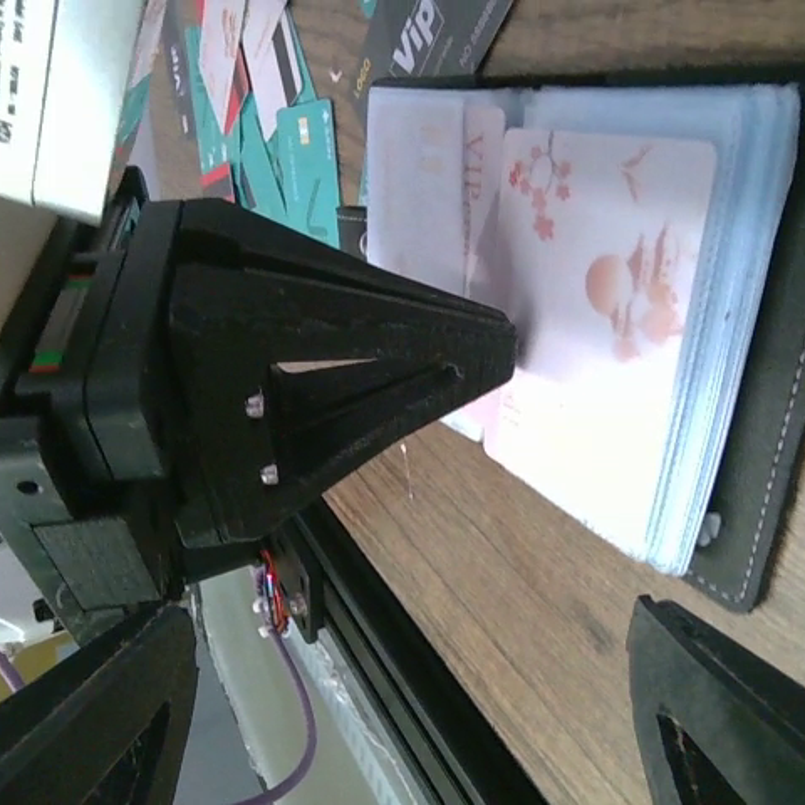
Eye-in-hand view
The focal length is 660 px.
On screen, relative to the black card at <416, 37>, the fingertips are lower.
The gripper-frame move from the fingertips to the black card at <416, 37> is 0.1 cm to the right, 8.8 cm up and 15.1 cm forward.
